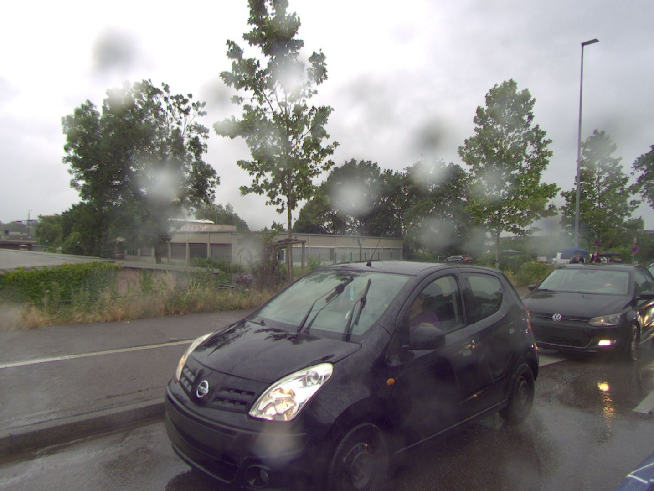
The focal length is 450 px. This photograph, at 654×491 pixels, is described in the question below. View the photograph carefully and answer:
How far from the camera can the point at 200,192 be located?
121ft

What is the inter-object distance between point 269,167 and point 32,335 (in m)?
7.20

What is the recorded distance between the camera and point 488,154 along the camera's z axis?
20254 millimetres

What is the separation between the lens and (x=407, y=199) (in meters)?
68.9

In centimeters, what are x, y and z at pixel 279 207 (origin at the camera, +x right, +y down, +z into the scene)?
(-139, -105, 1308)

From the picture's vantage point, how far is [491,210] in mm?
20711

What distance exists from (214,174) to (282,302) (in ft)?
116

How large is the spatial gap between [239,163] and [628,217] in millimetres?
26923

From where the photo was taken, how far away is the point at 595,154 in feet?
96.5

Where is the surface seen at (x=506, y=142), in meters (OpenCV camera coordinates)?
(8.09, -4.53, 21.67)

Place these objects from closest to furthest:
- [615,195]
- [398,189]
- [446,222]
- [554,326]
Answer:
[554,326]
[615,195]
[446,222]
[398,189]

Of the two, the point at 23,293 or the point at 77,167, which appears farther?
the point at 77,167

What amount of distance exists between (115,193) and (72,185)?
4011mm

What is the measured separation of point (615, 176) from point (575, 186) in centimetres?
200

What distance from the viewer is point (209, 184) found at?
36.2m

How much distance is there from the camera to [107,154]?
29.1 m

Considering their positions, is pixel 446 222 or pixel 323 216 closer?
pixel 446 222

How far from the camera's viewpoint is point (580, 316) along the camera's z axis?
280 inches

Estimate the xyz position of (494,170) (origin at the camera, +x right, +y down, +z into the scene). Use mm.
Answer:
(7370, -3174, 21053)

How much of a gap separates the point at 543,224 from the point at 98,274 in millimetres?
19195

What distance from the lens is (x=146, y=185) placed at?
105 ft

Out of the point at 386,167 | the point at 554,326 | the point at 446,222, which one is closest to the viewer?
the point at 554,326
